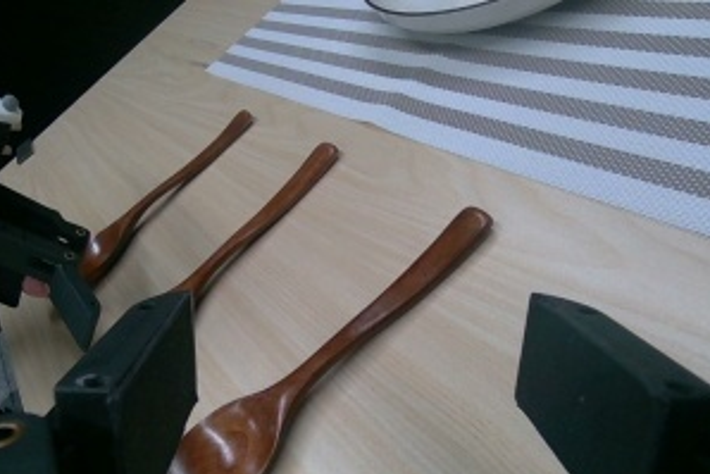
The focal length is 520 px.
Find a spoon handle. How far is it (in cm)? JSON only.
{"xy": [461, 239], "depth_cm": 21.3}
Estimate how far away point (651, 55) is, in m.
0.230
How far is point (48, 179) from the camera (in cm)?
48.9
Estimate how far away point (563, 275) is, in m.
0.191
